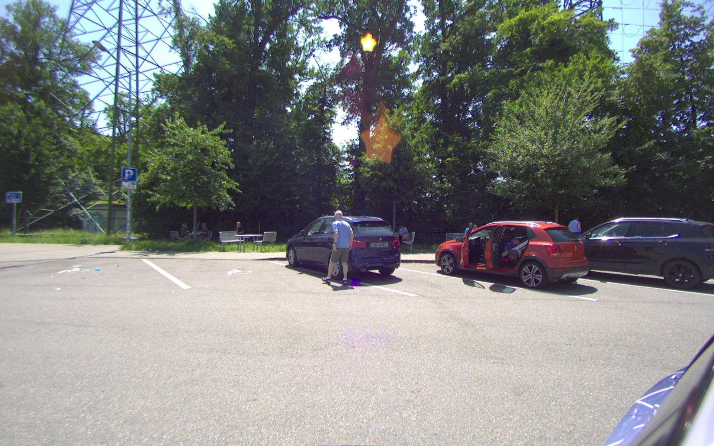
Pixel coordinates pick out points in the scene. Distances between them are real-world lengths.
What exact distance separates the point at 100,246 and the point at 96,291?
528 inches

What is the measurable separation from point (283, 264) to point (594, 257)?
8.99 meters

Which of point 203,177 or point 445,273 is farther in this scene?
point 203,177

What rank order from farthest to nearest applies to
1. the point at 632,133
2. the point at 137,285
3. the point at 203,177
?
the point at 632,133 → the point at 203,177 → the point at 137,285

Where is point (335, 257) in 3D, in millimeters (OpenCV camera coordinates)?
(-397, 854, 8596)

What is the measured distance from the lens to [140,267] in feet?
36.5

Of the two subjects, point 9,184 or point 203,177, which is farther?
point 9,184

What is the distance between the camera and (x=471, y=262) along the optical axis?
32.2 ft

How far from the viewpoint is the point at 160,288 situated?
777 centimetres

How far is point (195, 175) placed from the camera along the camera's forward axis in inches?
720

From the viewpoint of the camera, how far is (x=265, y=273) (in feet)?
33.1

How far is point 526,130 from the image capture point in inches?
688

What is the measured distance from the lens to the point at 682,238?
27.9 feet

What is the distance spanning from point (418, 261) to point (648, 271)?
6.24 meters

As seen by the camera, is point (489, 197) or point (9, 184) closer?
point (489, 197)

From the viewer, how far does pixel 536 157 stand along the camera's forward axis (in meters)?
17.9

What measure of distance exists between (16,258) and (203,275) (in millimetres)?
8706

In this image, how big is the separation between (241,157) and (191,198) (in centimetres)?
907

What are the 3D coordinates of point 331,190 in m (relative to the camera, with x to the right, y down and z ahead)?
(-1.50, -2.05, 27.50)

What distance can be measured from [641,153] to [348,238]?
2105cm

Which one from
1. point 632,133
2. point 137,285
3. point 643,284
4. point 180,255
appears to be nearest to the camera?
point 137,285

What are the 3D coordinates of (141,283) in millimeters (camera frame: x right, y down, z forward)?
(-4754, 1398, 8339)

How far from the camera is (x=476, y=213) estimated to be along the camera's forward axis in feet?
79.6
